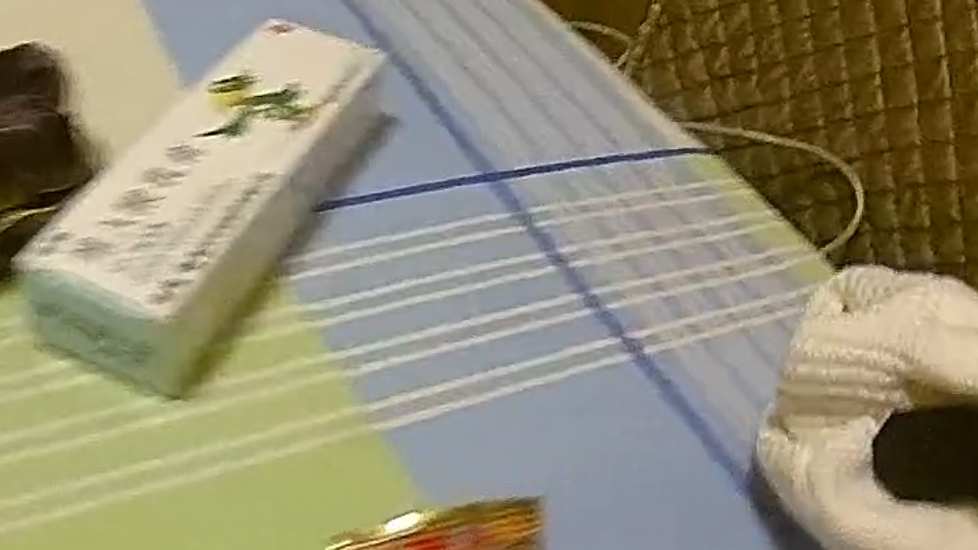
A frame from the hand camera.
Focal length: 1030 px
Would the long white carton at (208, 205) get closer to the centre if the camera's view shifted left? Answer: yes
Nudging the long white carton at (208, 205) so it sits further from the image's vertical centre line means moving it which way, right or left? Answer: left
